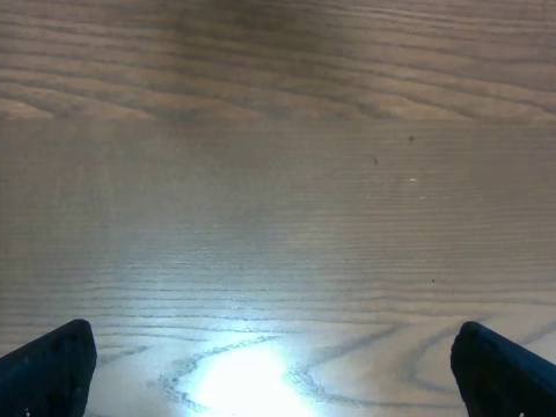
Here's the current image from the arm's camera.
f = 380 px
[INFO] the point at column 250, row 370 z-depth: 0.314 metres
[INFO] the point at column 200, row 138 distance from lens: 0.300 metres
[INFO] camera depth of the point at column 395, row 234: 0.329 metres
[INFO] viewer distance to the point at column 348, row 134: 0.319 metres
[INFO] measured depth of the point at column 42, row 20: 0.277 metres
